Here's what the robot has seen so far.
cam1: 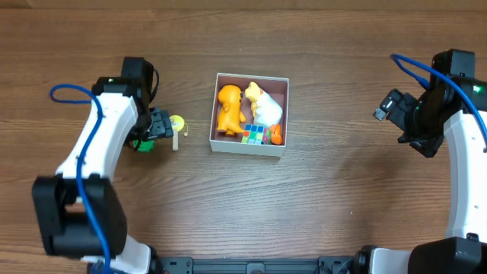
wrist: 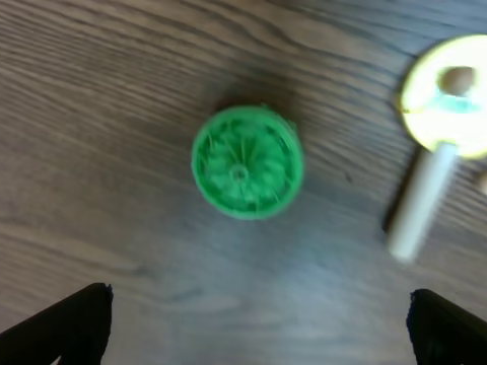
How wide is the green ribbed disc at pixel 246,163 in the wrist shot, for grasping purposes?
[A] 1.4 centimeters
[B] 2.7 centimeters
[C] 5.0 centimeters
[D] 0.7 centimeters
C

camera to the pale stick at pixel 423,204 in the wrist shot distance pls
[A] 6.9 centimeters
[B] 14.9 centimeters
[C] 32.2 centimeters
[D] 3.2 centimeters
B

